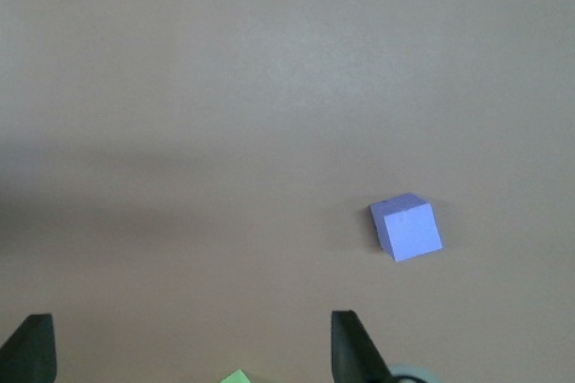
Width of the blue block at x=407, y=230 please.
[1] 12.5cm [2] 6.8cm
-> 2
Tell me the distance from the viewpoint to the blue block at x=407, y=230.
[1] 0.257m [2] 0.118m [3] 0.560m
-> 3
